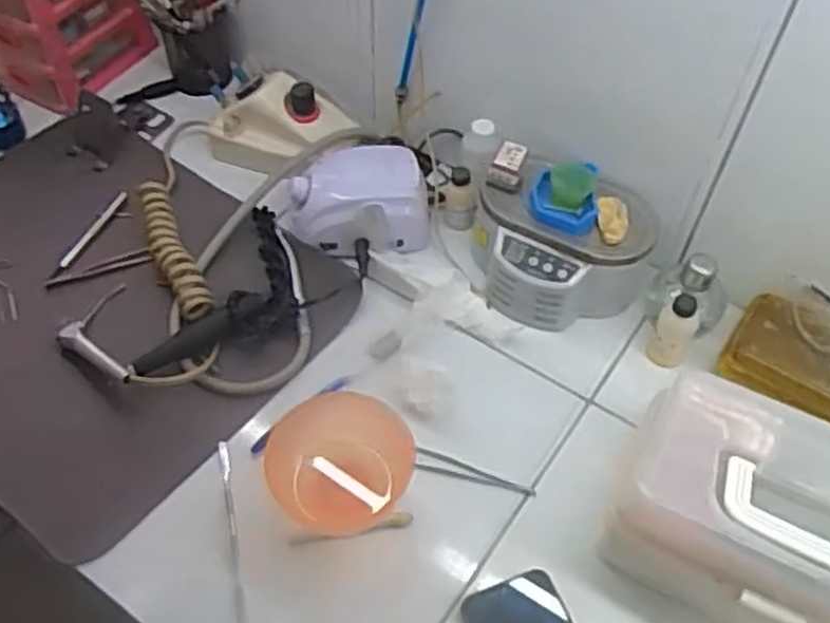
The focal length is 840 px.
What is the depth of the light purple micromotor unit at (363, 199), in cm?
91.6
